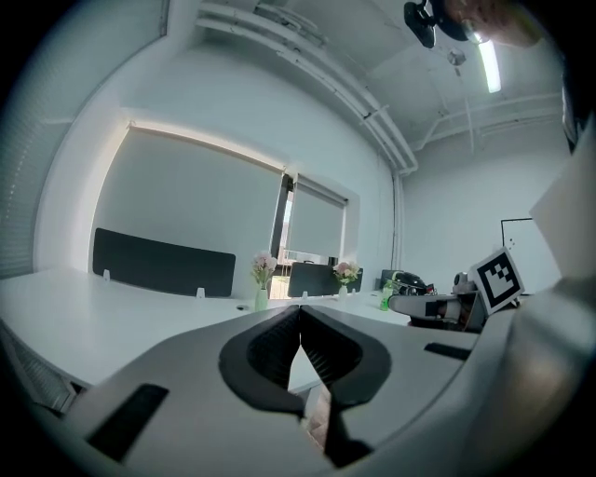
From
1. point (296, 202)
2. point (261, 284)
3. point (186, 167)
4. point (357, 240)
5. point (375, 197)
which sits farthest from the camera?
point (375, 197)

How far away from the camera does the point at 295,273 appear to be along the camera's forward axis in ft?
2.860

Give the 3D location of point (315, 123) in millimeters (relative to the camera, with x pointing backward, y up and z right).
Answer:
(-1099, 1079, 166)

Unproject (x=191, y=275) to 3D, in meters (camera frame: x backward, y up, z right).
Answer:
(-0.577, -0.180, -0.515)

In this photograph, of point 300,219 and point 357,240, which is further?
point 357,240

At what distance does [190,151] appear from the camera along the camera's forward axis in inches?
27.27

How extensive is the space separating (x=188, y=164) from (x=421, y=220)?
2.821m

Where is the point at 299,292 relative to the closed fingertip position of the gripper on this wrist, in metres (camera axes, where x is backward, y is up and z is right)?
(-0.774, -0.299, 0.004)

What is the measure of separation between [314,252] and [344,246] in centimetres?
39.5

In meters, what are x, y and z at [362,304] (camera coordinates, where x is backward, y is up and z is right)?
(-0.903, -0.474, 0.468)

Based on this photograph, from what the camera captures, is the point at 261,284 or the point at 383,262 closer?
the point at 261,284

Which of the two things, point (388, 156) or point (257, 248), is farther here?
point (388, 156)

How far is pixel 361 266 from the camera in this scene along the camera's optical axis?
1362mm

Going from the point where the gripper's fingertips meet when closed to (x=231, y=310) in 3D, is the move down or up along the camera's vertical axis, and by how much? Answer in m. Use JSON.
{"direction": "down", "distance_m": 0.270}

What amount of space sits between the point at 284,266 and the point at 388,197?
1831 millimetres

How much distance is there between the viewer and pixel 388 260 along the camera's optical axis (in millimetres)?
1770

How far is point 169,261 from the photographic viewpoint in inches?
20.66

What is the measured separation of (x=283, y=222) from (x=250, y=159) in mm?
550

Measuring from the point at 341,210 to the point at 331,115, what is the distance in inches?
42.09

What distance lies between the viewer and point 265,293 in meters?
0.597

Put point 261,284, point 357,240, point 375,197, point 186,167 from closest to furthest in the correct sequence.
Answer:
point 261,284 < point 186,167 < point 357,240 < point 375,197

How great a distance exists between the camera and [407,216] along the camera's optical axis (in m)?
1.951

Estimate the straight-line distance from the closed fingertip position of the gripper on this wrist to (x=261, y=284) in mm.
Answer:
549

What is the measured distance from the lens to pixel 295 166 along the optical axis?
3.433 ft

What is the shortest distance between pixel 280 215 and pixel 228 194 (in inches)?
17.35

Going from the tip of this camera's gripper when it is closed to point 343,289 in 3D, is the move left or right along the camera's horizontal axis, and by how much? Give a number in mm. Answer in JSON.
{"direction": "right", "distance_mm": 314}

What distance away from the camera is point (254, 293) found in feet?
2.985
